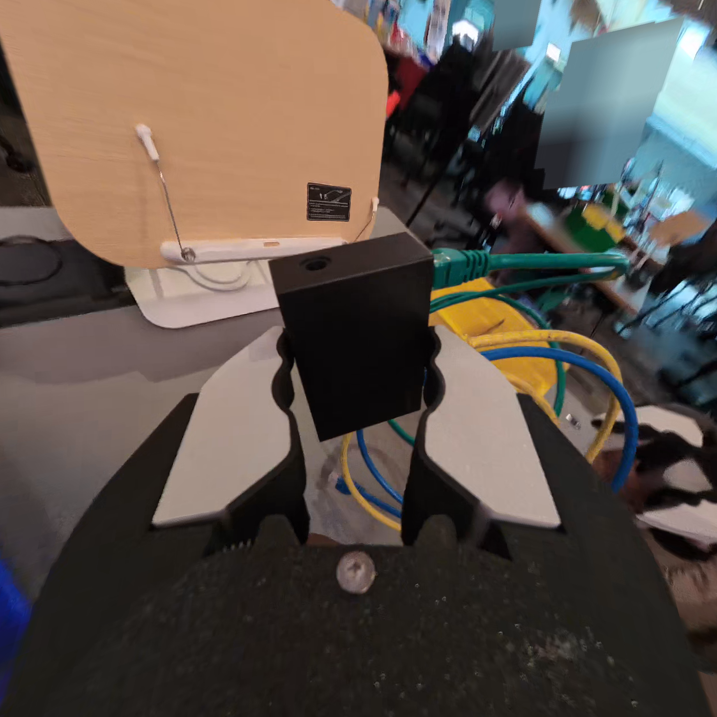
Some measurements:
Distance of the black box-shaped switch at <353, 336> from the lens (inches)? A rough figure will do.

~4in

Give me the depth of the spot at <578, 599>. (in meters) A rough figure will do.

~0.05m

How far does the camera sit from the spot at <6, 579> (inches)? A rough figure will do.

~7in

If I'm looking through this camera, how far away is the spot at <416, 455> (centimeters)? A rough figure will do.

~7cm

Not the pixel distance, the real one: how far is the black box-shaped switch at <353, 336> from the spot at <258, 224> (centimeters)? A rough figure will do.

~28cm

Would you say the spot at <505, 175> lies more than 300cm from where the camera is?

no

